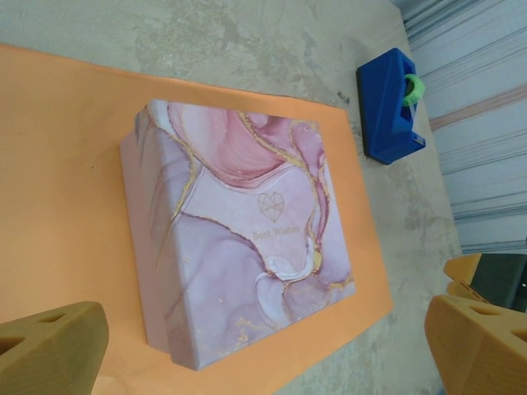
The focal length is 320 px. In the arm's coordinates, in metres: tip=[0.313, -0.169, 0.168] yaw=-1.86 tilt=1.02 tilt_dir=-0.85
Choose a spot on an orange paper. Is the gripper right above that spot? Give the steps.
Orange paper: pixel (68, 110)
Going straight down, the gripper lands at: (105, 309)
Offset right in the picture ≈ -0.046 m
Offset up in the picture ≈ 0.126 m
Picture right, in the arm's axes = (cos(yaw), sin(yaw)) = (cos(-1.86), sin(-1.86)) = (-0.285, -0.958)
Picture up, in the arm's axes = (-sin(yaw), cos(yaw)) = (0.958, -0.285)
Move = offset right · picture right + offset up · picture up = -0.046 · (-0.285, -0.958) + 0.126 · (0.958, -0.285) = (0.134, 0.008) m
New position = tip + move = (0.313, -0.169) + (0.134, 0.008) = (0.447, -0.161) m
Length of the move = √(0.134² + 0.008²) = 0.134 m
Lined up (within 0.02 m)? 0.134 ≥ 0.02, so no
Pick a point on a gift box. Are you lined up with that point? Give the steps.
Gift box: pixel (236, 228)
Going straight down, the gripper lands at: (105, 309)
Offset right in the picture ≈ 0.050 m
Offset up in the picture ≈ 0.049 m
Picture right, in the arm's axes = (cos(yaw), sin(yaw)) = (cos(-1.86), sin(-1.86)) = (-0.285, -0.958)
Picture up, in the arm's axes = (-sin(yaw), cos(yaw)) = (0.958, -0.285)
Move = offset right · picture right + offset up · picture up = 0.050 · (-0.285, -0.958) + 0.049 · (0.958, -0.285) = (0.033, -0.062) m
New position = tip + move = (0.313, -0.169) + (0.033, -0.062) = (0.346, -0.231) m
Length of the move = √(0.033² + (-0.062)²) = 0.070 m
Lined up (within 0.02 m)? 0.070 ≥ 0.02, so no
